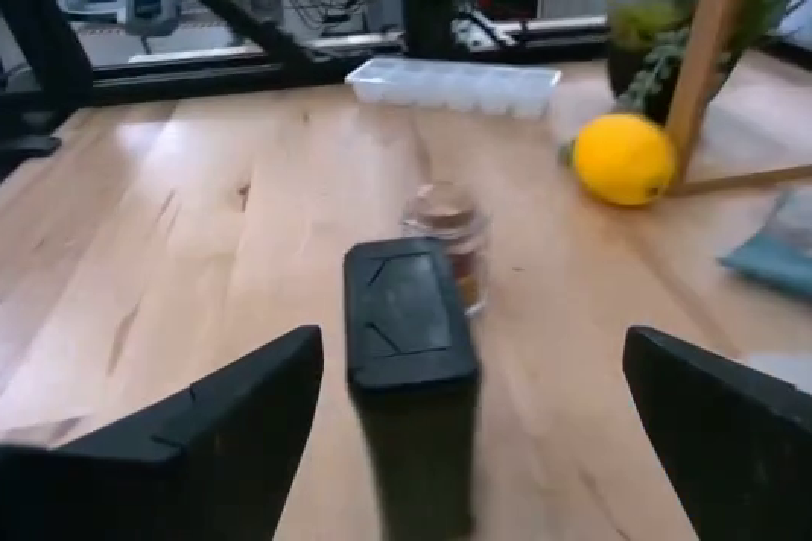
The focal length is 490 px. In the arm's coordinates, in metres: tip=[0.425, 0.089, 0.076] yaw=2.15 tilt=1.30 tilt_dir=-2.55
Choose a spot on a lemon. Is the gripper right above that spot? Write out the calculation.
Lemon: at (624, 158)
Going straight down, the gripper lands at: (478, 366)
Offset right in the picture ≈ 0.098 m
Offset up in the picture ≈ 0.186 m
Picture right, in the arm's axes = (cos(yaw), sin(yaw)) = (cos(2.15), sin(2.15)) = (-0.547, 0.837)
Picture up, in the arm's axes = (-sin(yaw), cos(yaw)) = (-0.837, -0.547)
Move = offset right · picture right + offset up · picture up = 0.098 · (-0.547, 0.837) + 0.186 · (-0.837, -0.547) = (-0.209, -0.020) m
New position = tip + move = (0.425, 0.089) + (-0.209, -0.020) = (0.216, 0.069) m
Length of the move = √((-0.209)² + (-0.020)²) = 0.210 m
Lined up (within 0.02 m)? 0.210 ≥ 0.02, so no
